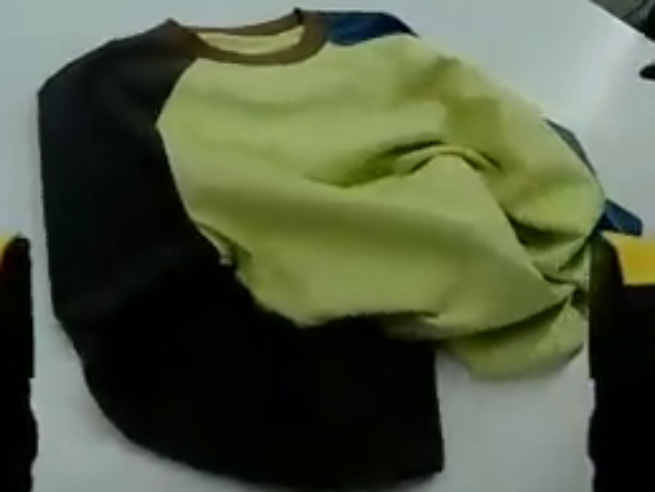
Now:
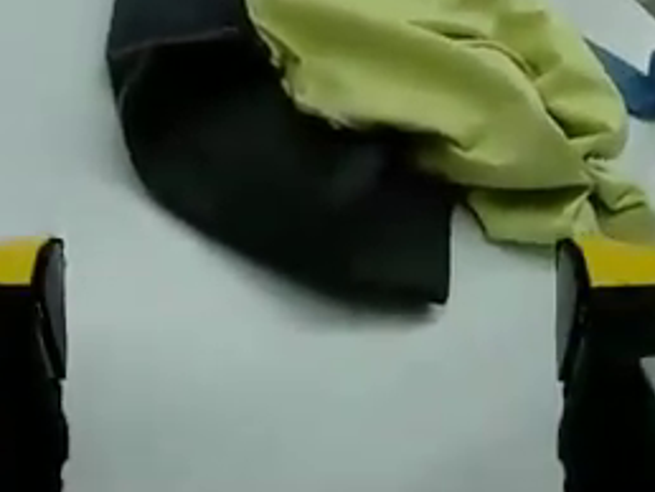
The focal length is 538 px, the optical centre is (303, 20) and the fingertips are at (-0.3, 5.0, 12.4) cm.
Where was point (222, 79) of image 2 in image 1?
[173, 299]
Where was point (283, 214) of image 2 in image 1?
[263, 434]
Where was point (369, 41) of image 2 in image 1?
[317, 219]
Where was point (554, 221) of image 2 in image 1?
[541, 345]
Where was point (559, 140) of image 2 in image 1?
[533, 276]
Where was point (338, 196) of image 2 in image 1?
[314, 393]
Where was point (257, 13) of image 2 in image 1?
[194, 207]
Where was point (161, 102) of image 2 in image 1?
[119, 342]
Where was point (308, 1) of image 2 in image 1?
[245, 185]
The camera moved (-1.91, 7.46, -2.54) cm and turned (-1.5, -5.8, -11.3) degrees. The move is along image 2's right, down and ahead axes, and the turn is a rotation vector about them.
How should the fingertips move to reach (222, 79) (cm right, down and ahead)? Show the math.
Same point in image 1: (173, 299)
Lens distortion: too large to triangulate
Depth ≈ 22.0 cm
Right of the camera = (x - centre x) × depth / focal length = (222 - 303) × 22.0 / 538 = -3.3 cm
Down from the camera = (y - centre y) × depth / focal length = (79 - 20) × 22.0 / 538 = 2.4 cm
From the fingertips = (right, down, depth) - fingertips = (-3.3, 2.4, 22.0) - (-0.3, 5.0, 12.4) = (-3.0, -2.6, 9.6) cm
If I closed now, would that point be between the fingertips? no
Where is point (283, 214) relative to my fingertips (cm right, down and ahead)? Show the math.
Same point in image 1: (263, 434)
Lens distortion: too large to triangulate
Depth ≈ 18.4 cm
Right of the camera ≈ -0.7 cm
Down from the camera ≈ 7.0 cm
From the fingertips = (right, down, depth) - fingertips = (-0.7, 7.0, 18.4) - (-0.3, 5.0, 12.4) = (-0.4, 2.0, 6.0) cm
If I closed now, would that point be between the fingertips? no
